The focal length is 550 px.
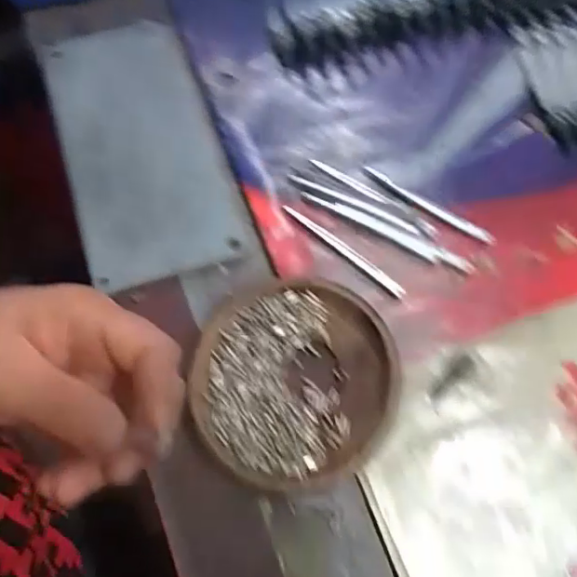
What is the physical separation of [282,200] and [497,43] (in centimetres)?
20.4

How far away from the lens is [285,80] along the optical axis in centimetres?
39.8

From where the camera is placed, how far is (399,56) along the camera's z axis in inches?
15.57

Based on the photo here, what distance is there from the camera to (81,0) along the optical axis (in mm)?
407

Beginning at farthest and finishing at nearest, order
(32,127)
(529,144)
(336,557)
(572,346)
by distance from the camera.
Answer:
(32,127) > (529,144) > (572,346) > (336,557)

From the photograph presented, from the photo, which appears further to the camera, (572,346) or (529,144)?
(529,144)

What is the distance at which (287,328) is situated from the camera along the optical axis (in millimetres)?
316

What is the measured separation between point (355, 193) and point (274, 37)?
0.14 meters

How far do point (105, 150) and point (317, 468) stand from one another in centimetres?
23.6

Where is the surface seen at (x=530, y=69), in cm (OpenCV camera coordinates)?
(17.3, -15.7, 39.7)

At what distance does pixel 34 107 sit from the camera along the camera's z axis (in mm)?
548

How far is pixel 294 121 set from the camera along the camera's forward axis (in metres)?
0.38

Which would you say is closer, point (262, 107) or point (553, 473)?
point (553, 473)

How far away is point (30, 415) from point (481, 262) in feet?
0.87

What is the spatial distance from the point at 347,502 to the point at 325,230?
161mm

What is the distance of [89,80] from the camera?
1.244 ft

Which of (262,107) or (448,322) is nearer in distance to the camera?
(448,322)

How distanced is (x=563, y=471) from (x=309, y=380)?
14.7 cm

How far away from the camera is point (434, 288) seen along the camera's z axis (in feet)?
1.11

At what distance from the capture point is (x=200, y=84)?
38.6 centimetres

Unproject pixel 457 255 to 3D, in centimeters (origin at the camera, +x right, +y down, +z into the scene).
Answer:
(10.5, -2.1, 34.4)

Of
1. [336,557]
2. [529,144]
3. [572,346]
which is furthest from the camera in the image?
[529,144]

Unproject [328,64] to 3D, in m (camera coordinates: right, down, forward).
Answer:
(0.029, -0.158, 0.391)
